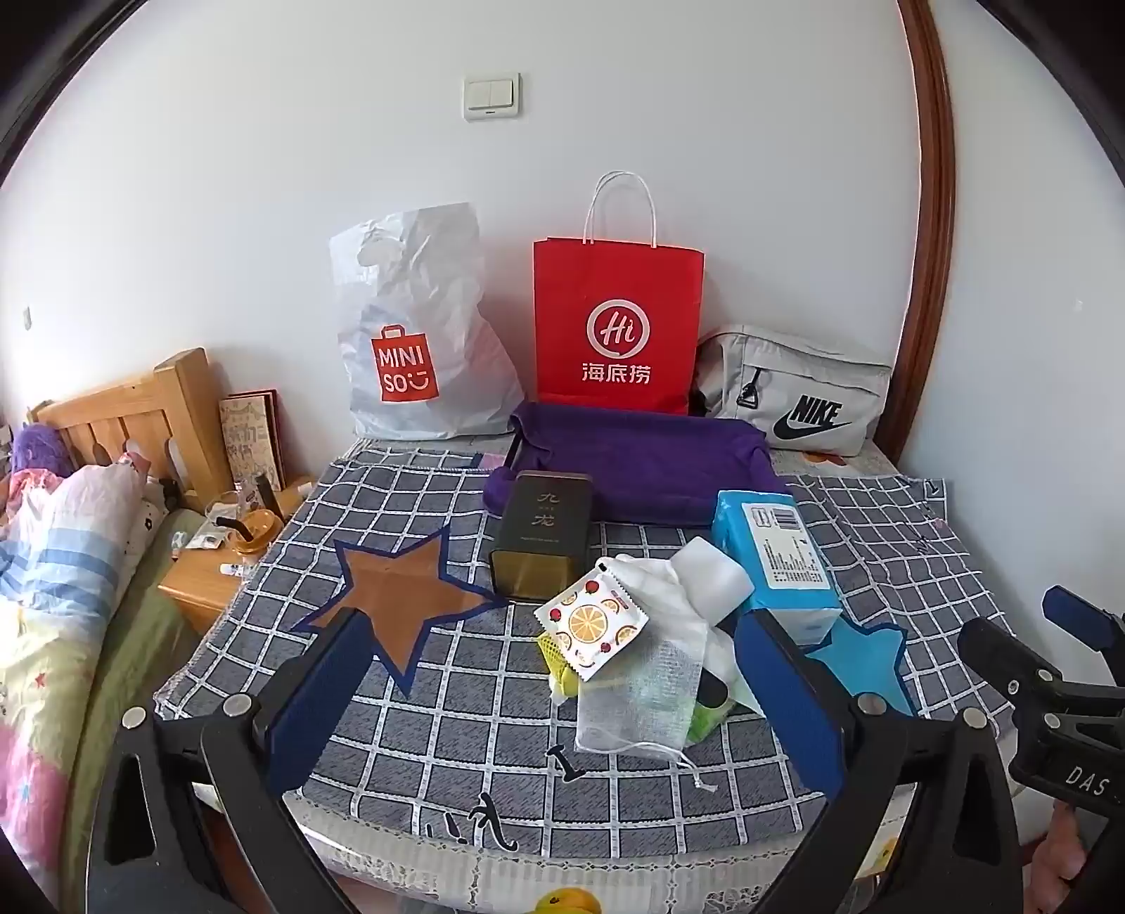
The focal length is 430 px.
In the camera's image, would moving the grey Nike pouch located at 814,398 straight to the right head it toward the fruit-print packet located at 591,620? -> no
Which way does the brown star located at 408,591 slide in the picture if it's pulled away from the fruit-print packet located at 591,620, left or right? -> left
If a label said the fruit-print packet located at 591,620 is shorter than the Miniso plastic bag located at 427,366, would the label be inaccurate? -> no
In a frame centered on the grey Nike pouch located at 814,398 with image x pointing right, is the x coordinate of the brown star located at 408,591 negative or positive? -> negative
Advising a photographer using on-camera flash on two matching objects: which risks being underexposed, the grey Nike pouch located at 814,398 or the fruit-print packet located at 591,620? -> the grey Nike pouch
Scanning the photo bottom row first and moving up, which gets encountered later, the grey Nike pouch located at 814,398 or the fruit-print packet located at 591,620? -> the grey Nike pouch
